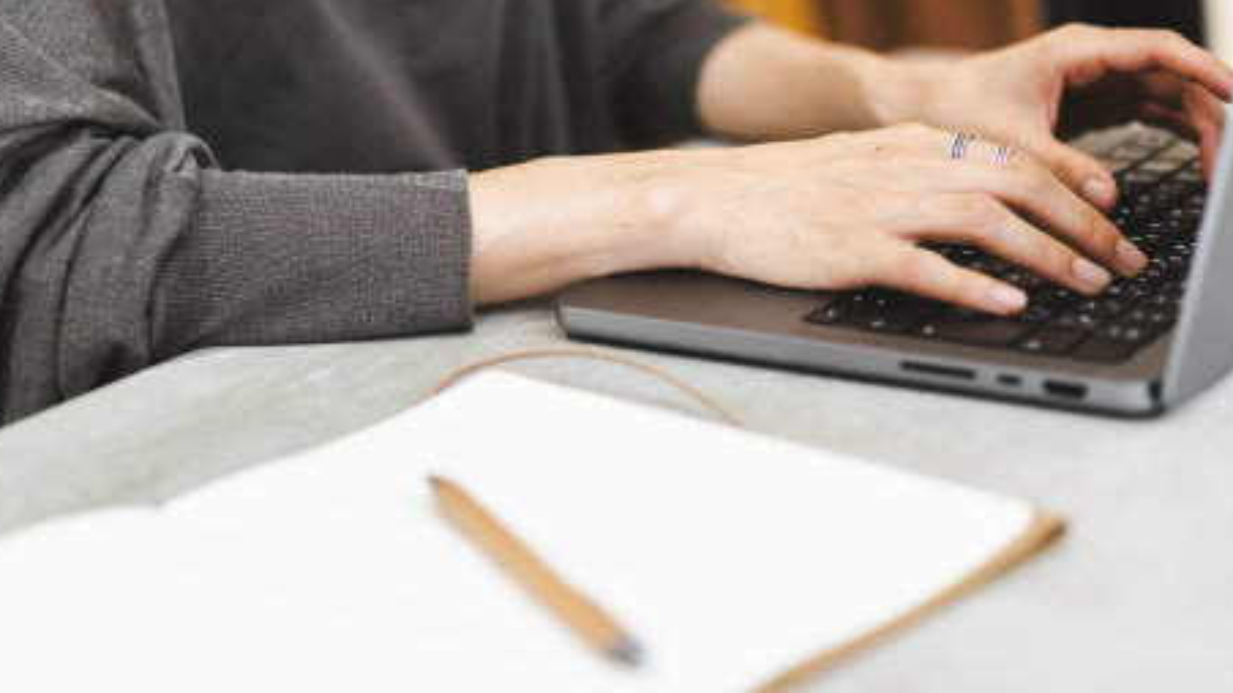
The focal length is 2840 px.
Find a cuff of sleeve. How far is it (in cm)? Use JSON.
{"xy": [320, 260], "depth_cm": 112.8}
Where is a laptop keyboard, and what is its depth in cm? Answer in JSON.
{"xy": [1051, 304], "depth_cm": 106.0}
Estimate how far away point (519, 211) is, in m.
1.15
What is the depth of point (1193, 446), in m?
0.96
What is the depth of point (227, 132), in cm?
138.0
